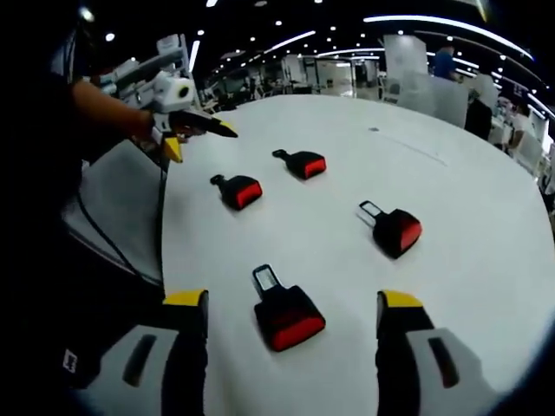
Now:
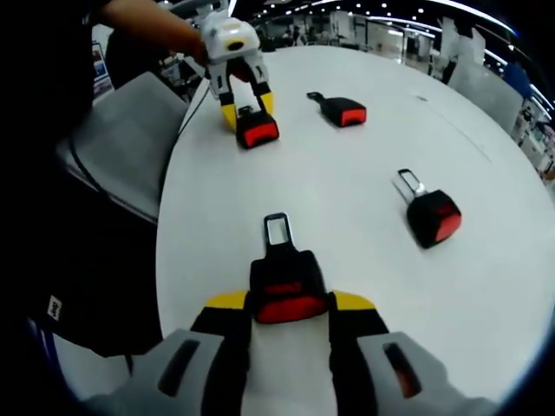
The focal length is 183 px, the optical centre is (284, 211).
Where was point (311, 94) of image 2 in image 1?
[276, 152]
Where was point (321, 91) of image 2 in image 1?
[284, 148]
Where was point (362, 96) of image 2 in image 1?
[320, 143]
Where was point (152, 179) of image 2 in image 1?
[147, 246]
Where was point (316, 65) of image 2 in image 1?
[275, 119]
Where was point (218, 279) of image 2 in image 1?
[228, 322]
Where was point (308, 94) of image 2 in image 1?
[273, 153]
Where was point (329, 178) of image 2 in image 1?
[302, 225]
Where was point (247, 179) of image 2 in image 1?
[235, 238]
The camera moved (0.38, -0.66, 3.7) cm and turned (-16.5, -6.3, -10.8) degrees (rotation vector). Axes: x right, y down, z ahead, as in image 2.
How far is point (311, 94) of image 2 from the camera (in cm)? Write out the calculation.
Match in image 1: (276, 152)
Lens distortion: too large to triangulate
Depth by eye: about 31.4 cm
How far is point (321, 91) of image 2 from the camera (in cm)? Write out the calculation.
Match in image 1: (284, 148)
Lens distortion: too large to triangulate
Depth by eye: about 33.6 cm
